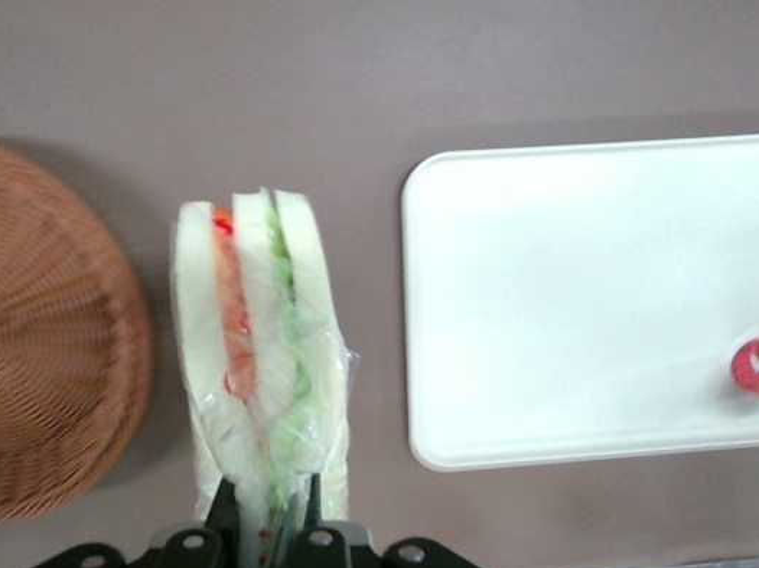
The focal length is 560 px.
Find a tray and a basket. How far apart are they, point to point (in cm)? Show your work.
Tray: at (598, 300), depth ≈ 45.6 cm
Basket: at (0, 320), depth ≈ 42.9 cm
Difference across the image ≈ 47.3 cm
Depth difference = 45.6 − 42.9 = 2.7 cm
Distance = √(difference across the image² + depth difference²) = √(47.3² + 2.7²) = 47.4 cm
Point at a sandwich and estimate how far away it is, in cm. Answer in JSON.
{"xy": [260, 342], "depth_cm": 16.3}
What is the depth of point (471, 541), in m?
0.518
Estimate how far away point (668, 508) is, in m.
0.517
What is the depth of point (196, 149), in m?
0.417
